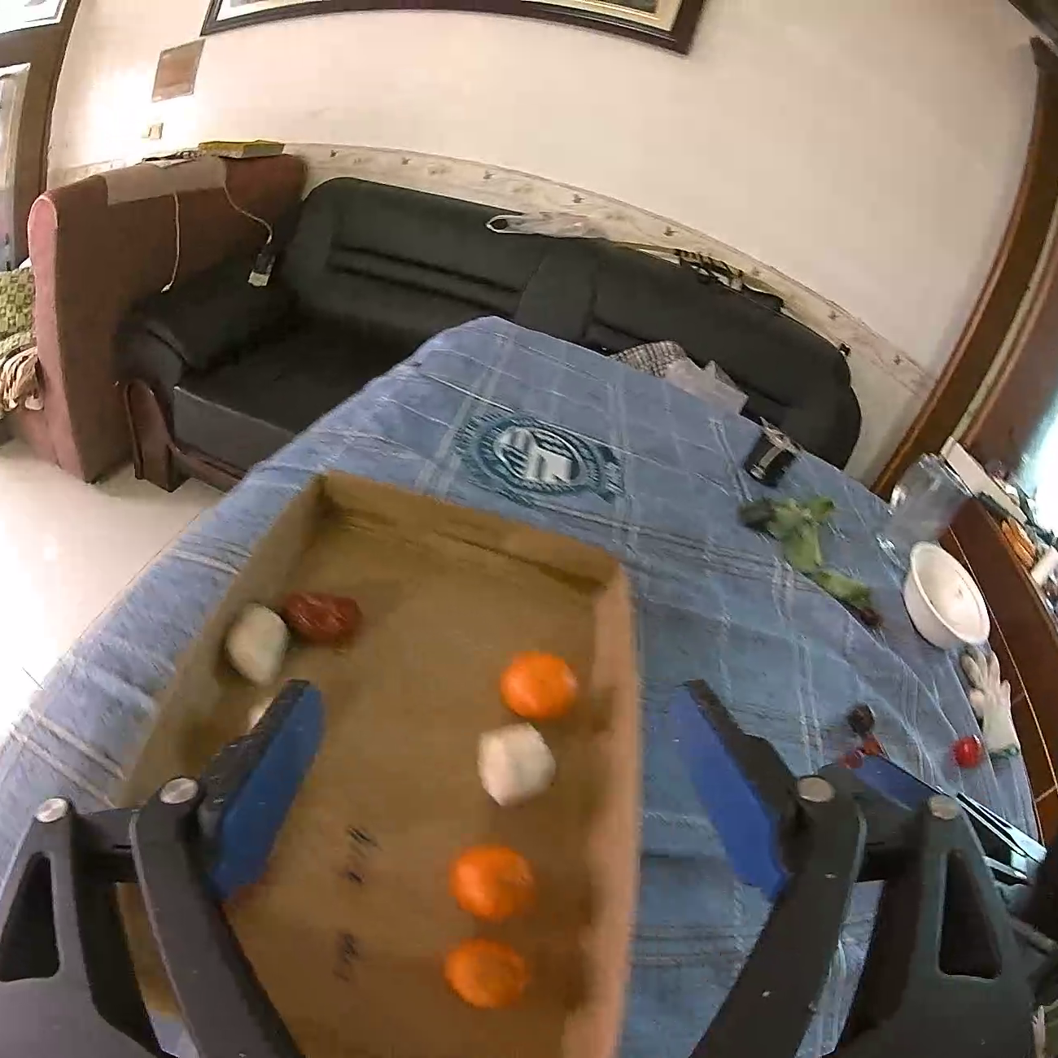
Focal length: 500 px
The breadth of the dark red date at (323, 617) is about 2.7 centimeters.
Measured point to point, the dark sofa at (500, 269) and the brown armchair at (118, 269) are 103.5 centimeters apart.
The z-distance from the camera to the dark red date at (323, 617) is 23.9 centimeters.
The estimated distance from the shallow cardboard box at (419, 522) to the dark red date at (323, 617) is 9.6 centimeters.
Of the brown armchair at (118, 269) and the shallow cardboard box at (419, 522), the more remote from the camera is the brown armchair.
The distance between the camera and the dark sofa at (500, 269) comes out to 120.3 centimeters.
